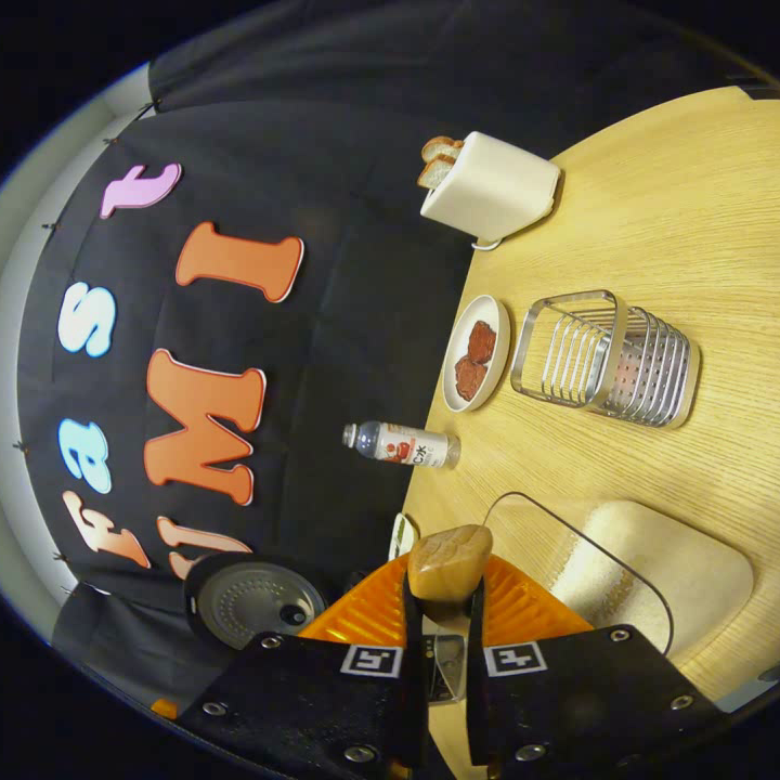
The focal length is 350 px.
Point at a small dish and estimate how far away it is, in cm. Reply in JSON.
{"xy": [486, 312], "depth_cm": 56.5}
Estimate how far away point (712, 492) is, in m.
0.16
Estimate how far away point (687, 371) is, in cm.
17.9
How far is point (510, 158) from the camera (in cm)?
35.7
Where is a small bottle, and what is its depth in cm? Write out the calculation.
Location: (390, 442)
Opposite edges: (342, 435), (458, 454)
Size in pixels = √((458 - 342)² + (454 - 435)²) = 118 px
Real size ≈ 18.8 cm
Depth = focal length × real size / size in pixels = 350 × 18.8 / 118 = 55.8 cm
